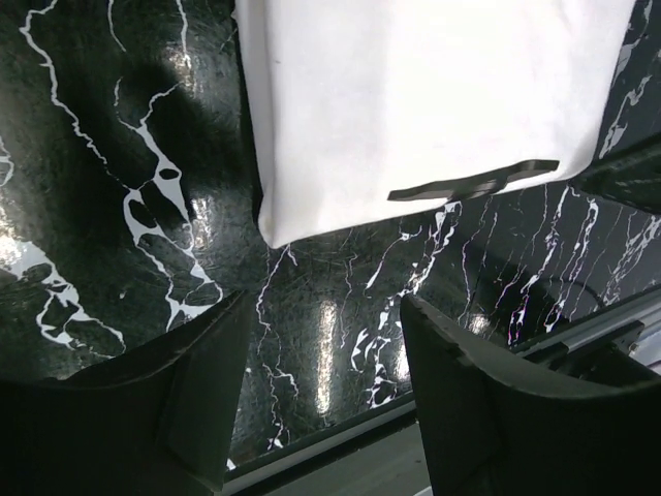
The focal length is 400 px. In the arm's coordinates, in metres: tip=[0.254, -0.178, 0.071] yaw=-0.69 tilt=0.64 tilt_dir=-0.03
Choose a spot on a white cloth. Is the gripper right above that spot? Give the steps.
White cloth: at (377, 97)
Where the gripper would land: (273, 249)
Error right in the picture ≈ 0.042 m
Error up in the picture ≈ 0.066 m
Picture right, in the arm's axes = (cos(yaw), sin(yaw)) = (cos(-0.69), sin(-0.69)) = (0.771, -0.637)
Picture up, in the arm's axes = (-sin(yaw), cos(yaw)) = (0.637, 0.771)
Move = error right · picture right + error up · picture up = 0.042 · (0.771, -0.637) + 0.066 · (0.637, 0.771) = (0.074, 0.024) m
Goal = tip + move = (0.254, -0.178) + (0.074, 0.024) = (0.328, -0.154) m
Length of the move = √(0.074² + 0.024²) = 0.078 m
Lined up (within 0.02 m)? 0.078 ≥ 0.02, so no
